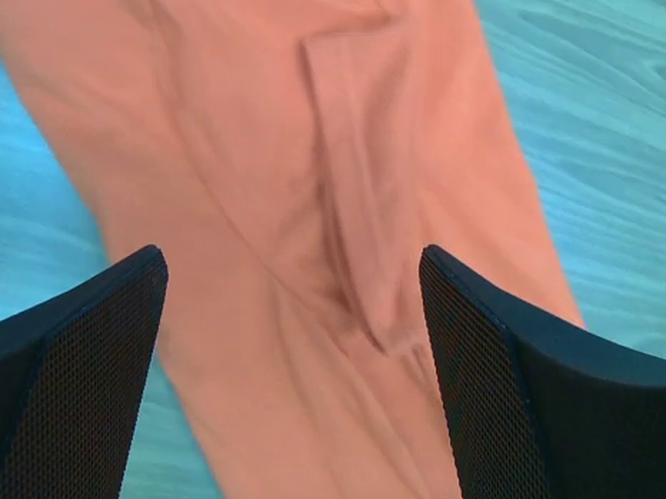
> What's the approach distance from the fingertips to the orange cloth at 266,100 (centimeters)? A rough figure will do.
The orange cloth at 266,100: 13 cm.
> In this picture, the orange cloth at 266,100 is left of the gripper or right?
Left, no doubt.
